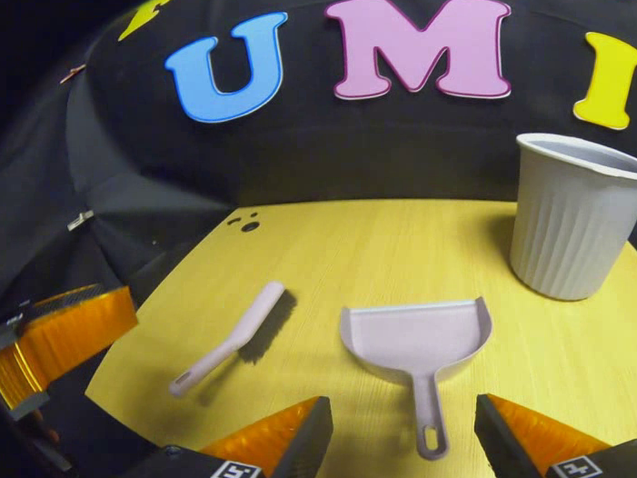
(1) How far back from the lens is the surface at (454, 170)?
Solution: About 60.6 cm.
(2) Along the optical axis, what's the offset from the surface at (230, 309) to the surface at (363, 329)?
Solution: About -13.3 cm.
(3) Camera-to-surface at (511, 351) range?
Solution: About 28.9 cm.
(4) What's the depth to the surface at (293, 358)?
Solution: About 37.5 cm.
